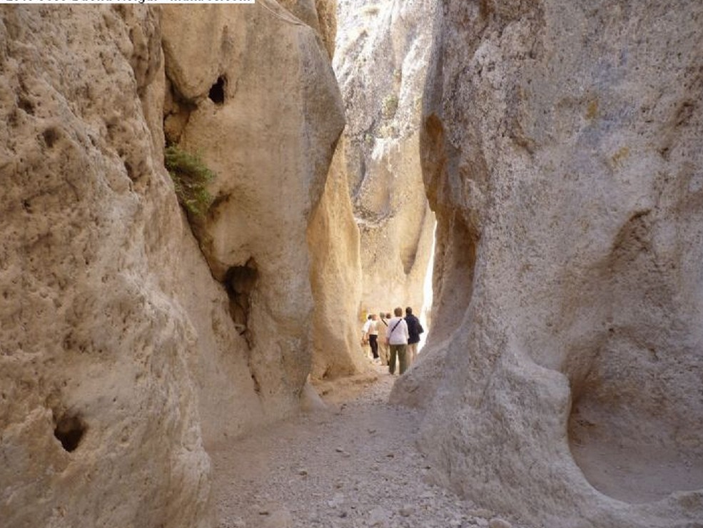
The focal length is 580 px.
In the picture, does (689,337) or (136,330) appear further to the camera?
(689,337)

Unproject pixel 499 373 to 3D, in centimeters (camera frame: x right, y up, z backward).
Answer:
(117, -87, -462)

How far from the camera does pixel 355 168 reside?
20.0 metres

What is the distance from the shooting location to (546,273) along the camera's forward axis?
4.85 m

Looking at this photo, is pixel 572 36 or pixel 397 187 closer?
pixel 572 36

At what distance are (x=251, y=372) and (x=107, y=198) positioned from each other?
4.00 m

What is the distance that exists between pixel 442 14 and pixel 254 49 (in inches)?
104

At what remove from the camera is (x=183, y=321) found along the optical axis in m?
3.83

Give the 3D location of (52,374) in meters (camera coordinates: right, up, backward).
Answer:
(-1.31, -0.48, -2.57)

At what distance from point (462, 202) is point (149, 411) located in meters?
4.04

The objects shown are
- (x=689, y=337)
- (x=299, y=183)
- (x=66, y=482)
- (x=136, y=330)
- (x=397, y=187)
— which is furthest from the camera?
(x=397, y=187)

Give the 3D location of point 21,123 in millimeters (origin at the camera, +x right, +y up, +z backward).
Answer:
(-1404, 600, -2492)

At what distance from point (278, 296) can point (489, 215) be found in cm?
279

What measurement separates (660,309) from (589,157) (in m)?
1.37

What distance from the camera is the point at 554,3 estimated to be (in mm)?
5193

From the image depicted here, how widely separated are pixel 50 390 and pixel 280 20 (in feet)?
18.5

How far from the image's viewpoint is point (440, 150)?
27.1 feet

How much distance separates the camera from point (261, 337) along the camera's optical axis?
22.5ft

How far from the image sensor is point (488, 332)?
4.88 meters

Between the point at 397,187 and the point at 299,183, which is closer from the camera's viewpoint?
the point at 299,183

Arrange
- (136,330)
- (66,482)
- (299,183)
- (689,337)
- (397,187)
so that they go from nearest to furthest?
(66,482), (136,330), (689,337), (299,183), (397,187)

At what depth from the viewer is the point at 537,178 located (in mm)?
5021

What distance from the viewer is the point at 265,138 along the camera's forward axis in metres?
6.66
